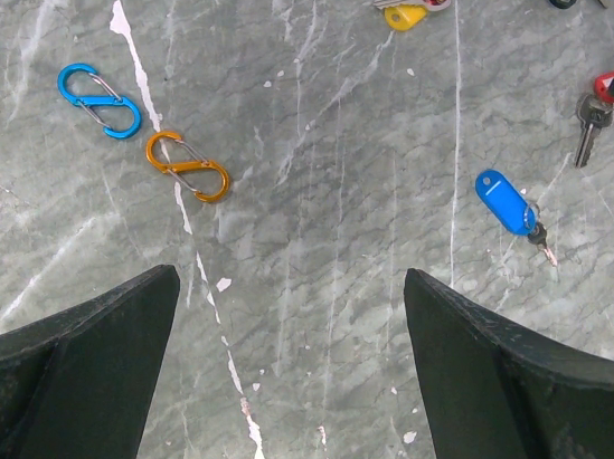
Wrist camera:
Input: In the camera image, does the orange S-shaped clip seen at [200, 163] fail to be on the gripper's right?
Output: yes
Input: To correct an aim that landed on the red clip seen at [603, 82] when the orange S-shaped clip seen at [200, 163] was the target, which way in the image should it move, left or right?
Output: left
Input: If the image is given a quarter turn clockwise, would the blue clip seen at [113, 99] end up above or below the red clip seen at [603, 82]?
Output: above
